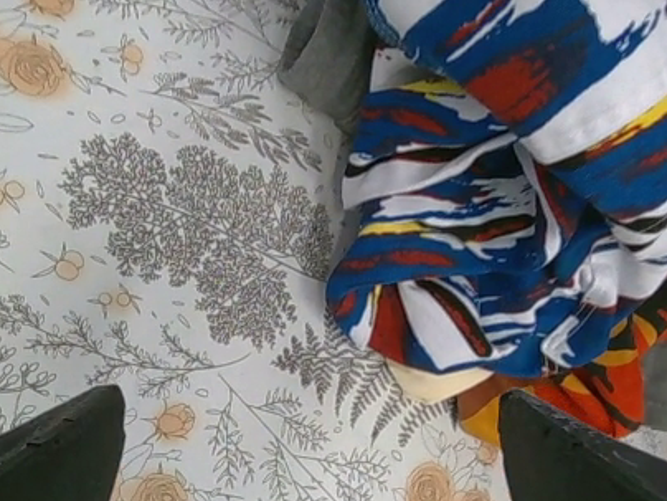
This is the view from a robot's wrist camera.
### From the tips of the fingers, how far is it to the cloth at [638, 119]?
Looks like 20.5 cm.

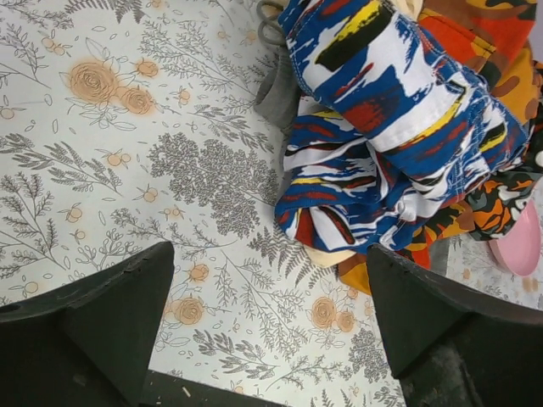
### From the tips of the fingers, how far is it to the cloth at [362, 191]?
Looks like 25.2 cm.

